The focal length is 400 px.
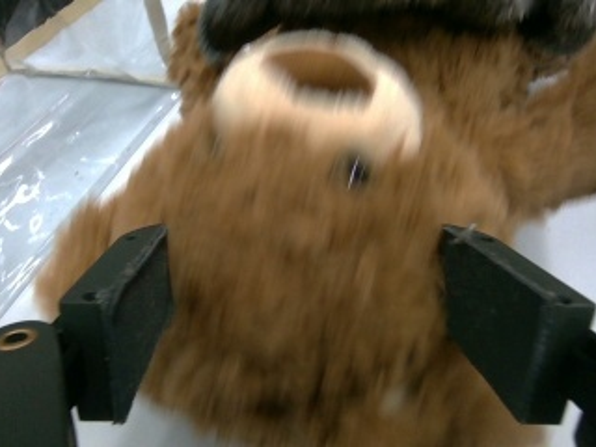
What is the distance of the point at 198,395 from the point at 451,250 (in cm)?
6.5

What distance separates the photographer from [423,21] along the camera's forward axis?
0.152 metres

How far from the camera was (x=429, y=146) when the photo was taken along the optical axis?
0.105 metres

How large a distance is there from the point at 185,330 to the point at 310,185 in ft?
0.143

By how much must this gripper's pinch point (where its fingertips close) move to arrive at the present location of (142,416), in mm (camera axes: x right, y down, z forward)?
(-70, 79, 59)

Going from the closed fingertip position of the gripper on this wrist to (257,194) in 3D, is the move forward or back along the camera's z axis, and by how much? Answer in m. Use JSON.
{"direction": "back", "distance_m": 0.020}

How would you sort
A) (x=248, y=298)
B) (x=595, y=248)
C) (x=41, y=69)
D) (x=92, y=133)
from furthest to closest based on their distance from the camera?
(x=41, y=69) → (x=92, y=133) → (x=595, y=248) → (x=248, y=298)

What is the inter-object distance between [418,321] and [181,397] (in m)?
0.056

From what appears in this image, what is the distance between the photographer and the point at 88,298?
2.43 inches

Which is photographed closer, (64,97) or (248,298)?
(248,298)

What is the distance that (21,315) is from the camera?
0.674 ft

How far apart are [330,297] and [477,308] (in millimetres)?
29

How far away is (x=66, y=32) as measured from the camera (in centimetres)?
40.6

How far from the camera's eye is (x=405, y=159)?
0.101m

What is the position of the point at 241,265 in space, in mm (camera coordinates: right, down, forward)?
(-13, 9, 89)

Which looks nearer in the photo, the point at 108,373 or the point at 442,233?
the point at 108,373

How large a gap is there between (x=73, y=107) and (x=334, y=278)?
0.329 meters

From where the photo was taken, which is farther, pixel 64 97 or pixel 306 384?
pixel 64 97

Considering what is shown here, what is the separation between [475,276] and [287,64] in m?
0.074

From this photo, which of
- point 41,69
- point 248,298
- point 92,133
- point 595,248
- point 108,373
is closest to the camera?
point 108,373

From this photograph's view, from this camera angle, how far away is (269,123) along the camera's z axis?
3.86 inches

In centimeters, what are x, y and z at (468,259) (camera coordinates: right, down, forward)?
(3.5, 0.7, 8.6)

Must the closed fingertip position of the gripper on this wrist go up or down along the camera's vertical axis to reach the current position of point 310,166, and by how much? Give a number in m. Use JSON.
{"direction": "up", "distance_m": 0.020}

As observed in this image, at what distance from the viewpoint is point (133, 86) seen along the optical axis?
1.116 feet

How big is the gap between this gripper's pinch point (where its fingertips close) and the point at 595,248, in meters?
0.181

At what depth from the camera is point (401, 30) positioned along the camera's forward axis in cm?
15.2

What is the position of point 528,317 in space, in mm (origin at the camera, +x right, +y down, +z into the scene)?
(37, 15, 69)
